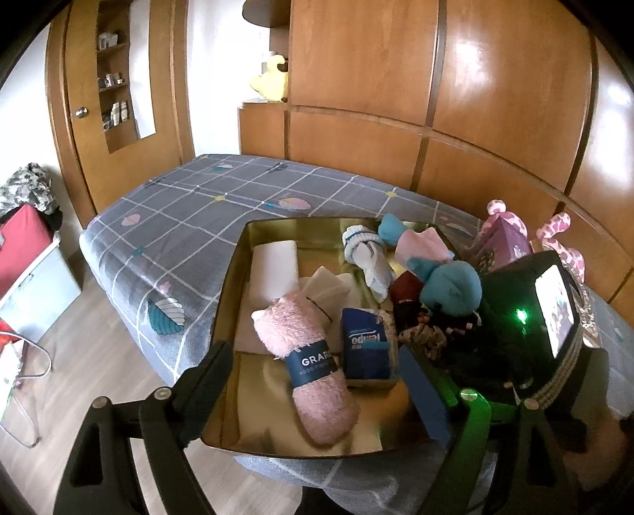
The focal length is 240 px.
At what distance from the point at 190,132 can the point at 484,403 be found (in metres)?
2.10

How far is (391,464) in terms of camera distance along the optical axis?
15.2cm

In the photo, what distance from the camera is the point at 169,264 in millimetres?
322

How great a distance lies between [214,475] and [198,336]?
2.264ft

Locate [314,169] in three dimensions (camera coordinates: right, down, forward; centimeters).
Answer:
(-0.2, -28.1, 59.7)

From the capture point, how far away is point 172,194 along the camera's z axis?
19.87 inches

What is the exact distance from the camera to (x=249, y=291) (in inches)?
10.52

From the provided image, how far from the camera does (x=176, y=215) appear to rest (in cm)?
42.9

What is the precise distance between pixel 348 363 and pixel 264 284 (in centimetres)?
12.9

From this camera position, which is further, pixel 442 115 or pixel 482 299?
pixel 442 115

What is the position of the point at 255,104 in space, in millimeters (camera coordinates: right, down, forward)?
(-195, -568, 640)

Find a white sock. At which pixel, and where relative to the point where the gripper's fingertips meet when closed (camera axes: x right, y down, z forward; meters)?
(371, 258), offset (0.063, -0.055, 0.134)

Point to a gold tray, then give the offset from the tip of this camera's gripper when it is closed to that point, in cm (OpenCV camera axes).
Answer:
(234, 277), offset (-8.8, -3.3, 12.8)

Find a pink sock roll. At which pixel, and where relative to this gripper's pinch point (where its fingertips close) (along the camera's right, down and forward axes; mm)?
(313, 369), offset (0, 33, 38)

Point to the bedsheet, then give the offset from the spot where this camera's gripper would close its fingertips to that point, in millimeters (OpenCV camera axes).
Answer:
[190,214], offset (-247, -158, 301)

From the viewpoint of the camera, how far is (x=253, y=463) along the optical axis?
0.17m

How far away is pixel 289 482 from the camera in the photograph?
0.16 meters

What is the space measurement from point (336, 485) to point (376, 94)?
0.68 meters

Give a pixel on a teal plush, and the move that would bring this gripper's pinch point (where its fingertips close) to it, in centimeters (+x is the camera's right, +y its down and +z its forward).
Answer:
(450, 287), offset (12.9, -2.4, 7.6)

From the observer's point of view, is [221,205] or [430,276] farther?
[221,205]

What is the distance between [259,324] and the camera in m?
0.19

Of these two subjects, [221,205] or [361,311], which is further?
[221,205]

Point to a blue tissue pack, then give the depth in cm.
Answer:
(367, 343), 21.1 cm
